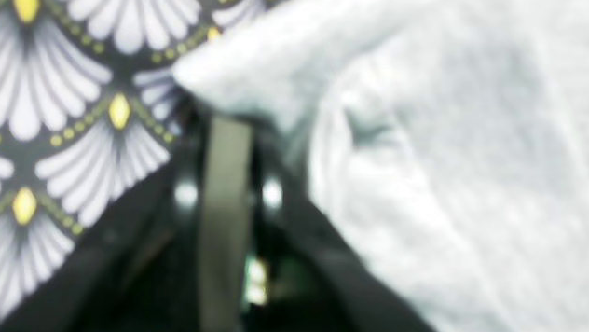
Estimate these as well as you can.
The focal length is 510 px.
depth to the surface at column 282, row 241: 3.4 inches
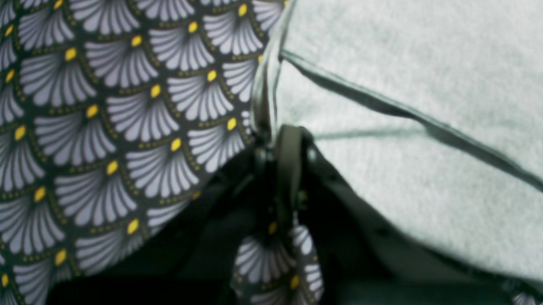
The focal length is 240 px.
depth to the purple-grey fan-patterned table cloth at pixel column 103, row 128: 4.2 inches
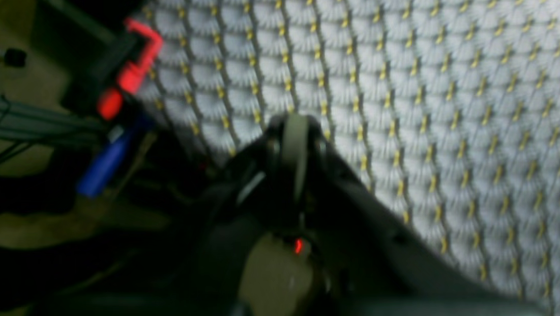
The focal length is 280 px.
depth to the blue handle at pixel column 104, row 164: 11.0 inches
